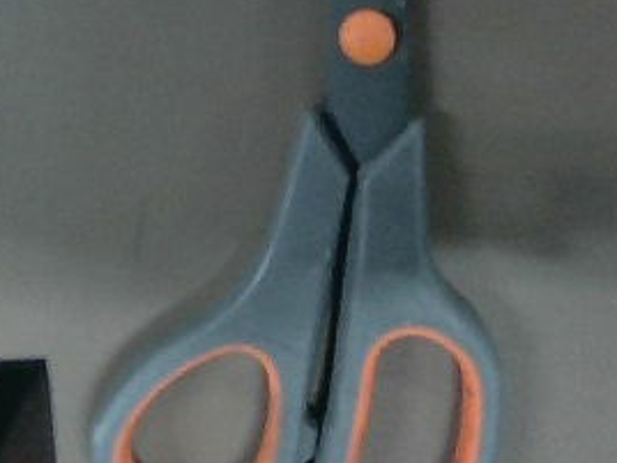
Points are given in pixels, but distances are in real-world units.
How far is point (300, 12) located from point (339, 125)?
0.073 feet

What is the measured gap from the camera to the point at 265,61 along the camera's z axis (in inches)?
7.73

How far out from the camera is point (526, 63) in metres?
0.193

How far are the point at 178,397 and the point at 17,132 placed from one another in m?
0.061

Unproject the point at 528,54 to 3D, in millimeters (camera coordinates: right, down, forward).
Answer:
(40, -32, 192)

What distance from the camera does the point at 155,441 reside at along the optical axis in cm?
22.0

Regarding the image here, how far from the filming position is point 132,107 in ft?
0.657

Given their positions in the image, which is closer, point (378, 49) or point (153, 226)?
point (378, 49)

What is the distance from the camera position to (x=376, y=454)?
8.59 inches

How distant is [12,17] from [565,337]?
12.1cm

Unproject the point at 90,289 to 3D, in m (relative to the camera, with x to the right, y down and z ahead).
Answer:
(-0.043, 0.011, 0.211)

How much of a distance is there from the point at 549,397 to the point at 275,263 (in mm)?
60

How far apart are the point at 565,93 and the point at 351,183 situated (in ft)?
0.139

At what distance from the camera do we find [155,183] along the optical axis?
204mm

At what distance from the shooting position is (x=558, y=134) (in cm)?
19.7

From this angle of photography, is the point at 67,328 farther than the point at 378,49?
Yes

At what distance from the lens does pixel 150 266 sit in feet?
0.686

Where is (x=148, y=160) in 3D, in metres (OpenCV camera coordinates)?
(-0.031, -0.014, 0.203)

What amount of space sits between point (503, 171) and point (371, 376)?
1.82 inches

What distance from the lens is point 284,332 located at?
7.96 inches
